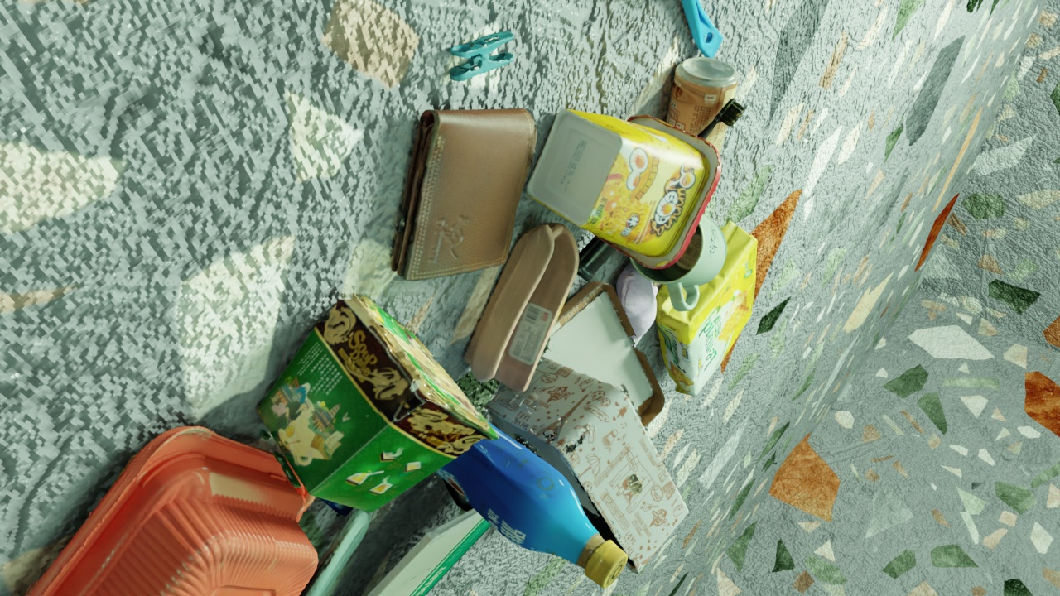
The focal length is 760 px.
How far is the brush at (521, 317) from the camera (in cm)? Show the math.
Opposite edges: (556, 222), (487, 381)
Actual size parallel to the image plane ≈ 14.6 cm
Size in pixels = √((556 - 487)² + (381 - 222)²) = 173 px
Distance = focal length × actual size / size in pixels = 760 × 14.6 / 173 = 64.1 cm
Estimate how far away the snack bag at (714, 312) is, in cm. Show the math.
Opposite edges: (754, 237), (670, 377)
Actual size parallel to the image plane ≈ 21.7 cm
Size in pixels = √((754 - 670)² + (377 - 237)²) = 163 px
Distance = focal length × actual size / size in pixels = 760 × 21.7 / 163 = 101.2 cm
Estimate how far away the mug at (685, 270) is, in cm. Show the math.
Opposite edges: (642, 275), (720, 228)
Actual size parallel to the image plane ≈ 9.7 cm
Size in pixels = √((720 - 642)² + (275 - 228)²) = 91 px
Distance = focal length × actual size / size in pixels = 760 × 9.7 / 91 = 81.0 cm
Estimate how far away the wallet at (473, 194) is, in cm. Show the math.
Opposite edges: (479, 109), (444, 277)
Actual size parallel to the image plane ≈ 12.1 cm
Size in pixels = √((479 - 444)² + (277 - 109)²) = 172 px
Distance = focal length × actual size / size in pixels = 760 × 12.1 / 172 = 53.5 cm
